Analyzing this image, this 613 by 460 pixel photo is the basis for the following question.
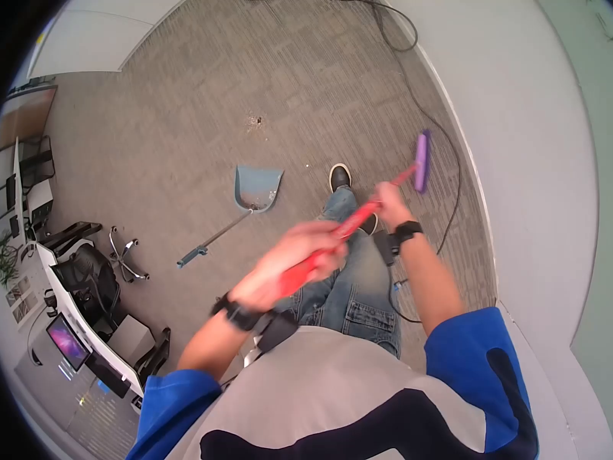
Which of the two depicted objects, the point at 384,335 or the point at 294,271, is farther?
the point at 384,335

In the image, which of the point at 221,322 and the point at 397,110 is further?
the point at 397,110

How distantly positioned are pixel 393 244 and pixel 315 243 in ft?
0.698

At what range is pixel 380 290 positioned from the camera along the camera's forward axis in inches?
21.23

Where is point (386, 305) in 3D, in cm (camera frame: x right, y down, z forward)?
(17.8, 17.1, 49.4)

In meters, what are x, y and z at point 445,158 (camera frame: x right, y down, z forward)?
(0.691, -0.375, 1.009)

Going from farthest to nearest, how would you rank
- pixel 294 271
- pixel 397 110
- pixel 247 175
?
pixel 247 175 → pixel 397 110 → pixel 294 271

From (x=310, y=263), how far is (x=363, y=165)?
3.143 feet

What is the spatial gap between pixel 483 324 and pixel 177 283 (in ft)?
6.720

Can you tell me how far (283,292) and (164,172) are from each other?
152.2 centimetres

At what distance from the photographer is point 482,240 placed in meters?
1.087

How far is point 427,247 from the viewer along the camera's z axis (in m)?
0.362

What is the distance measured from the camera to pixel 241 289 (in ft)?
0.855

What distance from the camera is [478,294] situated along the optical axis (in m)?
1.199

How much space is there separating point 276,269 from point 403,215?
0.283 m

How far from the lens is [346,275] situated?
0.630 metres

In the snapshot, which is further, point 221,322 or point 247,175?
point 247,175

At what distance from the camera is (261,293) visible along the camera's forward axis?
25.7 centimetres

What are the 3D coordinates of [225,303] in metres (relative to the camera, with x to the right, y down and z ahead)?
(-0.100, 0.087, 0.263)

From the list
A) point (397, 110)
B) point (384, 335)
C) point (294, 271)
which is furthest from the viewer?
point (397, 110)

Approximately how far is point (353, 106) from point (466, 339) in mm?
1086

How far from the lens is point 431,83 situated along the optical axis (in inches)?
34.60

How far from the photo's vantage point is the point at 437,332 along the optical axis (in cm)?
27.2
